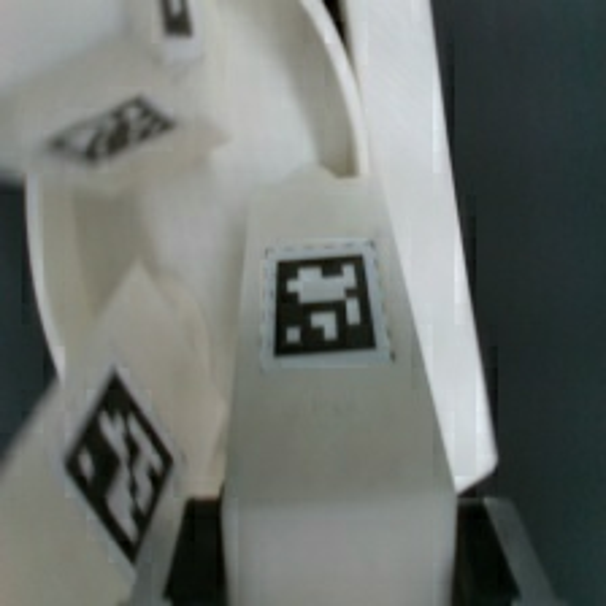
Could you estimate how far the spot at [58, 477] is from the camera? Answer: 3.5 in.
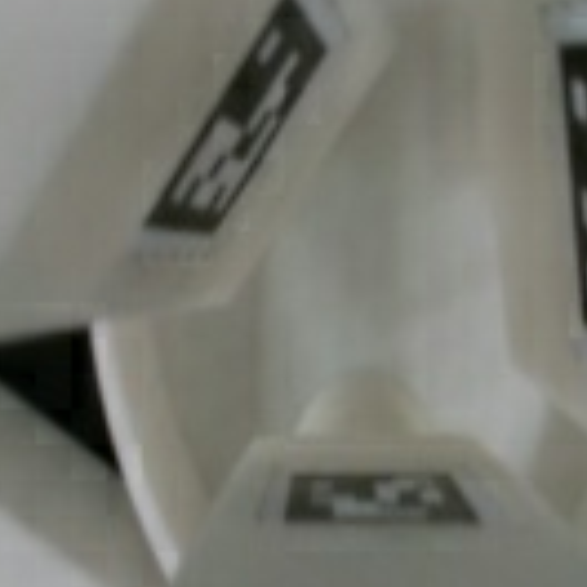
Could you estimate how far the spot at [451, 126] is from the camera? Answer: 5.2 in.
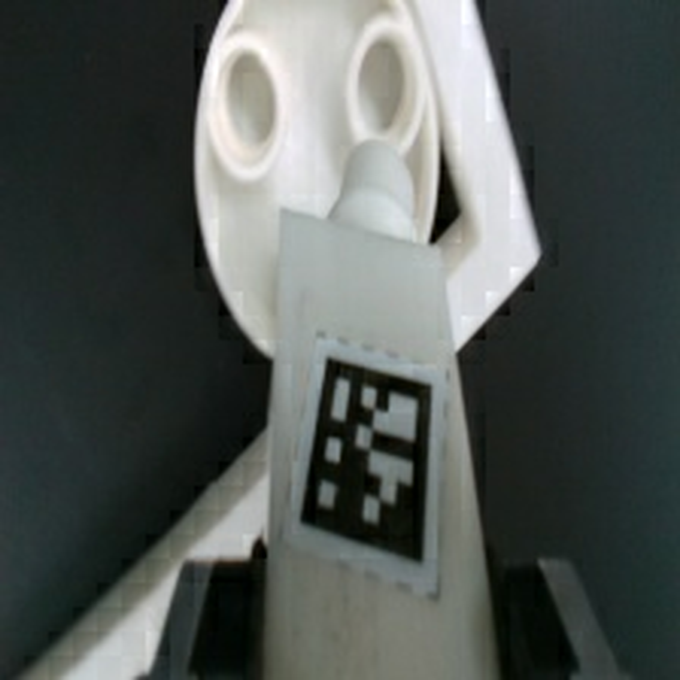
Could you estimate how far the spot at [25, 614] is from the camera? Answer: 10.6 in.
